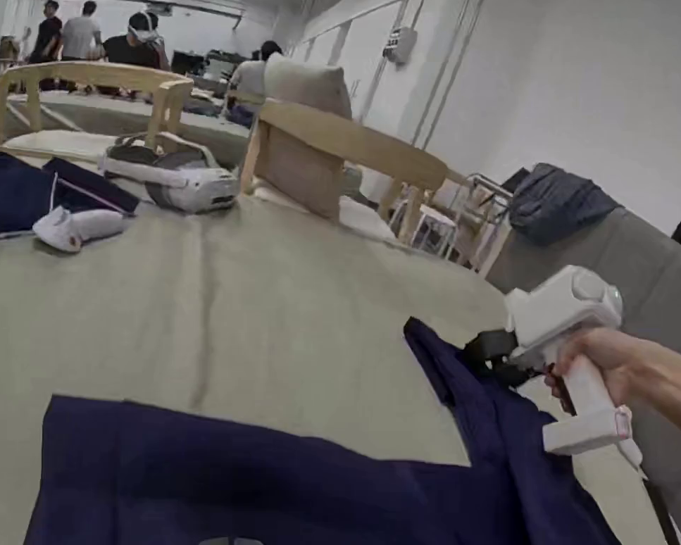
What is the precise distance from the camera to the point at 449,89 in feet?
11.642

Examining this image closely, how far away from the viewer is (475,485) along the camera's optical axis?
0.318 m

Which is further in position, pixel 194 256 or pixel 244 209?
pixel 244 209

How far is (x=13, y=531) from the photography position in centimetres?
12.9

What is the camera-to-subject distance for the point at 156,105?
96.3 cm

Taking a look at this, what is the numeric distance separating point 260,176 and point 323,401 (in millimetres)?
912

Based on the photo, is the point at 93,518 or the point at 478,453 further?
the point at 478,453

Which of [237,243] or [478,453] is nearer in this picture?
[478,453]

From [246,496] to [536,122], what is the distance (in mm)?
3499

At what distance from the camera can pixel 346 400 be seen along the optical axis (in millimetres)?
369

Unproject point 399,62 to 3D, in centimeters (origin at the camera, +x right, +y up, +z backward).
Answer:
(68.8, 211.9, -379.3)

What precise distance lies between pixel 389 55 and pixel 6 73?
3741 mm

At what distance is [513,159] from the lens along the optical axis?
10.410 ft

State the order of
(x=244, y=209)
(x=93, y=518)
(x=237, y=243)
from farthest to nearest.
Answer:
(x=244, y=209) > (x=237, y=243) > (x=93, y=518)

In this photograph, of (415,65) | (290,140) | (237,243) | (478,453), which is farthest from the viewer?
(415,65)

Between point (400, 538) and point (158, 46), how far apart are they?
3530 millimetres

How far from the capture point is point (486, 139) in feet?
11.473

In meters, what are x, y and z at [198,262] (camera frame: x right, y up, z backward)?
(-0.182, 0.017, -0.500)

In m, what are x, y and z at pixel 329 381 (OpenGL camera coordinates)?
(-0.009, -0.106, -0.384)

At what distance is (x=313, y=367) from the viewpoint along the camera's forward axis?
1.286 feet

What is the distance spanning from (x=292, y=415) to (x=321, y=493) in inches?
3.98

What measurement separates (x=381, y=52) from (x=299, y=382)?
15.847 feet

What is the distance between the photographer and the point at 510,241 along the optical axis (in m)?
1.122
